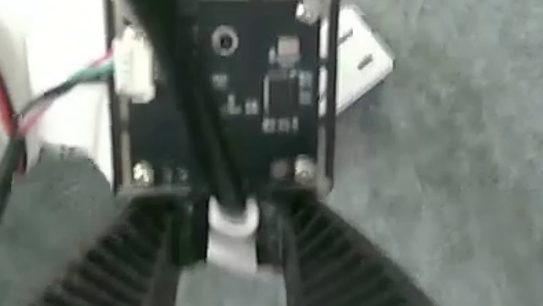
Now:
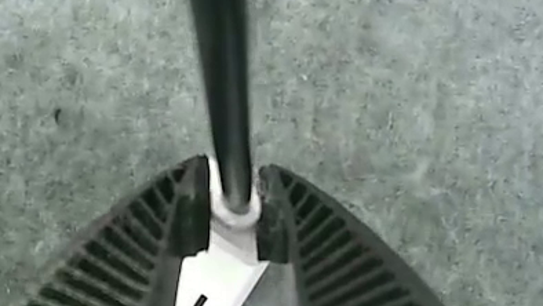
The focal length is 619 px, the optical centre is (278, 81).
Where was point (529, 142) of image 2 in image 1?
out of view
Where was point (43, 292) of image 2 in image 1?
on the gripper
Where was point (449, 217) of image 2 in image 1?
[487, 101]
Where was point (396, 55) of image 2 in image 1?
out of view
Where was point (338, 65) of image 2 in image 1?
out of view
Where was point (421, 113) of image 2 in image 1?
[489, 31]
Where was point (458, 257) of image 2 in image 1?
[484, 127]
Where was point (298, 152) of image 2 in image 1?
[402, 33]
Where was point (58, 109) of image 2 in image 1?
out of view
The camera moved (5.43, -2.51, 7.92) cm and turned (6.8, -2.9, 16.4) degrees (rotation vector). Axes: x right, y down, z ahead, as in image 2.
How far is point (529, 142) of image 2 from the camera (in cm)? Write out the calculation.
Match in image 1: out of view, so can't triangulate
Depth by eye ≈ 17.0 cm
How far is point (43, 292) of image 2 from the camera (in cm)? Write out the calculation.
Match in image 1: it moves with the camera, so can't triangulate
Depth by eye ≈ 8.8 cm
